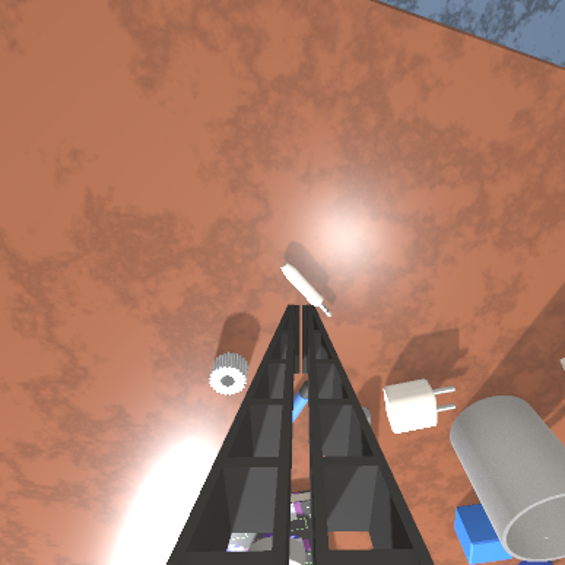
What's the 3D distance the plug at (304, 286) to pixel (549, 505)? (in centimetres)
26.8
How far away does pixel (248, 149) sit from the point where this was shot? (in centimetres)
20.5
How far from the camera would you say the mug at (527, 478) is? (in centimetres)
23.2
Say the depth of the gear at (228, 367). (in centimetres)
25.7
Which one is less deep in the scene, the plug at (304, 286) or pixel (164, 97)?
pixel (164, 97)
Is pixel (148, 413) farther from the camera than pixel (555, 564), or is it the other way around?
pixel (555, 564)
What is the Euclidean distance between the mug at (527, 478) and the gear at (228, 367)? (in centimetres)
22.0
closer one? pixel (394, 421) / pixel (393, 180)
pixel (393, 180)
